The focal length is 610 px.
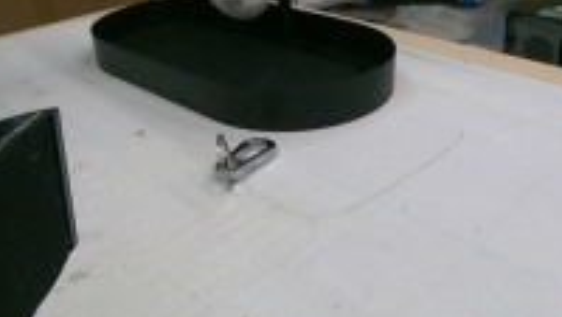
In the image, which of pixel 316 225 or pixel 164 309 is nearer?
pixel 164 309

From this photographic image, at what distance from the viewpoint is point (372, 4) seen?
2.94m

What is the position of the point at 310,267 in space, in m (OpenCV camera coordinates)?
(0.013, 0.048, 0.278)

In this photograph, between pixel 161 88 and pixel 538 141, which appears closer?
pixel 538 141

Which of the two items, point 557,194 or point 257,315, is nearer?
point 257,315

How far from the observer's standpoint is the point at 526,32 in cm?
154.0

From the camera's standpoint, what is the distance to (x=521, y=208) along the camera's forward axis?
12.08 inches

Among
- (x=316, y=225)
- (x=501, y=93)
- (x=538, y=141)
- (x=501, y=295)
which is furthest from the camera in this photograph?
(x=501, y=93)

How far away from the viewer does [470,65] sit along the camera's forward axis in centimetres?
48.0

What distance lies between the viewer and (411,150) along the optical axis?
367mm

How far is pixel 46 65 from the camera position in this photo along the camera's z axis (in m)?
0.54

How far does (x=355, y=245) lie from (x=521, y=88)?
222mm

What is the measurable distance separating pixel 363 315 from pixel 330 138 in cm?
15.5

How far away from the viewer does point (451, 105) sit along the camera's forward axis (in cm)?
41.9

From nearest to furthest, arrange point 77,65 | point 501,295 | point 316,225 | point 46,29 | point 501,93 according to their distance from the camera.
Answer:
1. point 501,295
2. point 316,225
3. point 501,93
4. point 77,65
5. point 46,29

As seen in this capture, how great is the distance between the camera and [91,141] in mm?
406

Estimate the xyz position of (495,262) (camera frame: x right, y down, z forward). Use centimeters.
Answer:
(9.5, 4.6, 27.3)

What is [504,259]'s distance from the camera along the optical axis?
274 mm

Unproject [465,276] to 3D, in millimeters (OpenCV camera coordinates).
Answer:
(79, 50, 266)

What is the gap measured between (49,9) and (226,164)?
179.9 cm

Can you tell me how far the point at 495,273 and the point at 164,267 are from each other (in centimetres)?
14.7

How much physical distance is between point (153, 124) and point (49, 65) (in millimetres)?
181

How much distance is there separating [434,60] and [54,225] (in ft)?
1.47
